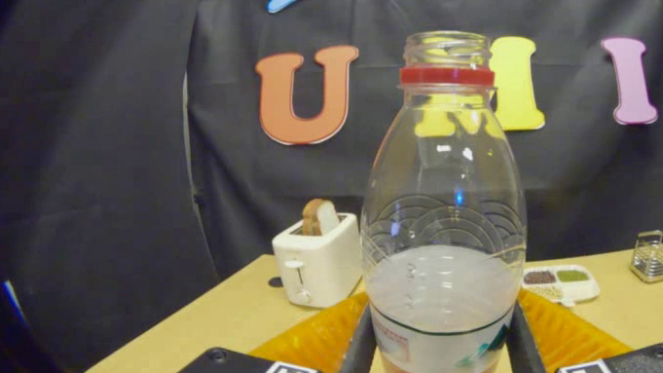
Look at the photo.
Looking at this photo, what's the depth of the orange ribbed coaster at <576, 337>? Reply in plain English.

The picture puts the orange ribbed coaster at <576, 337> at a depth of 2.8 inches.

What's the z-distance of the spot at <361, 34> from the camera? Reply in plain English.

From the viewpoint of this photo, the spot at <361, 34> is 30.1 inches away.

How far does the camera sit from the spot at <577, 255>? Reply in plain English.

The picture puts the spot at <577, 255> at a depth of 25.5 inches.

Could you check if the white toaster at <315, 260> is closer to the camera than 40 inches?

yes

what is distance of the spot at <658, 331> to the camera
Reply in plain English.

The spot at <658, 331> lies at roughly 9.3 inches from the camera.

